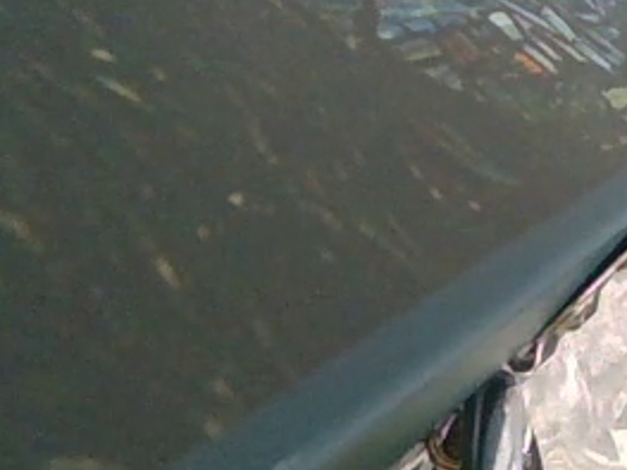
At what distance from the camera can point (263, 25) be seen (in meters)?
0.075

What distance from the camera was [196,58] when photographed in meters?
0.068

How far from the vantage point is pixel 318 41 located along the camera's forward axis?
0.077m

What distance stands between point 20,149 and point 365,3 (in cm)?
3.9

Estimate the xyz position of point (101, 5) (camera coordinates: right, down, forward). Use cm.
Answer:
(-1.4, -1.5, 6.7)

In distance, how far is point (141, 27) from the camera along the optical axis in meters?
0.067

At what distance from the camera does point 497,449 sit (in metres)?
0.074

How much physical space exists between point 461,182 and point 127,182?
0.028m

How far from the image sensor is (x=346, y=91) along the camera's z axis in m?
0.074

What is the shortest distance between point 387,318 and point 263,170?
0.51 inches

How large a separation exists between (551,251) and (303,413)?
0.030m

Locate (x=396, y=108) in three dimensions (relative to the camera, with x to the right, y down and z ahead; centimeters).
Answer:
(0.7, -1.0, 7.6)

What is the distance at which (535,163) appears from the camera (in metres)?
0.081

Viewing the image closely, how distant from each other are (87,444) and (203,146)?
2.2 cm

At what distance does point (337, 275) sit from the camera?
6.1 centimetres

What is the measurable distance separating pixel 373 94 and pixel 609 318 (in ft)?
1.208

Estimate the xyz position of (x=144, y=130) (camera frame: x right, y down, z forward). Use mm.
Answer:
(-10, -7, 61)

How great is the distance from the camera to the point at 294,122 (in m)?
0.069
